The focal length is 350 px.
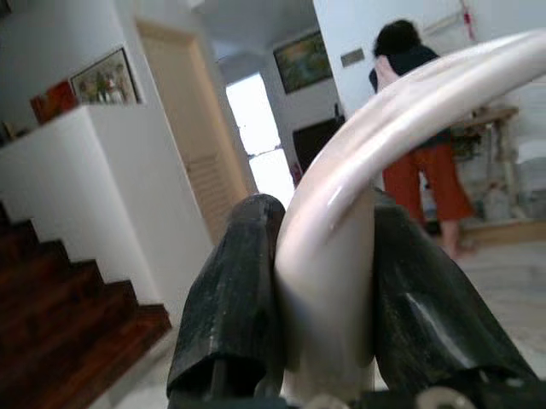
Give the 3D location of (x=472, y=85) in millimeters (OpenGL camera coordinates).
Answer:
(46, 26, -79)

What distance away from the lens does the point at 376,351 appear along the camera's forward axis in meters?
0.06

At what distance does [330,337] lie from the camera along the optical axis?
6.6 cm

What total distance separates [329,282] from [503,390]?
0.04 m

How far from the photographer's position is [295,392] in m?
0.07

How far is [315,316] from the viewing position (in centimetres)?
6.5

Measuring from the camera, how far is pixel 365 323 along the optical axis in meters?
0.07

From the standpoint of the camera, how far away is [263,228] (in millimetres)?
74

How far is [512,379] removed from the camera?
71mm

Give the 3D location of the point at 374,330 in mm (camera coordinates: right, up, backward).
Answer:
(19, -24, -64)

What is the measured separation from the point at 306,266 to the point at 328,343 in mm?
18

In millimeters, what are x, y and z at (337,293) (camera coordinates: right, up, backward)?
(12, -17, -63)

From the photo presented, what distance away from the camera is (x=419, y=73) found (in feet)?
0.26

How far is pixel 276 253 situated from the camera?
6.7 centimetres
